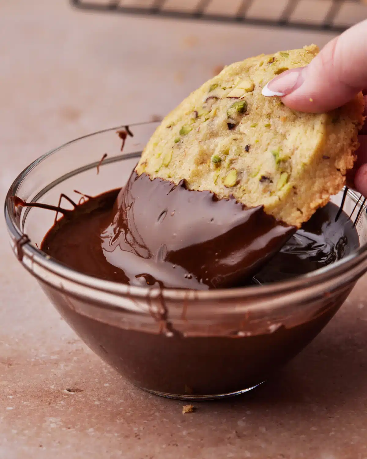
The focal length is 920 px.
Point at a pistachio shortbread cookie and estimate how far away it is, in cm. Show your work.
Location: (255, 142)
Endpoints: (154, 133), (354, 149)
Apparent size = sqrt((354 - 154)^2 + (149 - 133)^2) = 201 px
Real size ≈ 6.0 cm
Depth = focal length * real size / apparent size = 920 * 6.0 / 201 = 27.5 cm
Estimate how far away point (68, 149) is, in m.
0.325
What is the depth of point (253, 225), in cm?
26.0
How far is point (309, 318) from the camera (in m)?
0.261
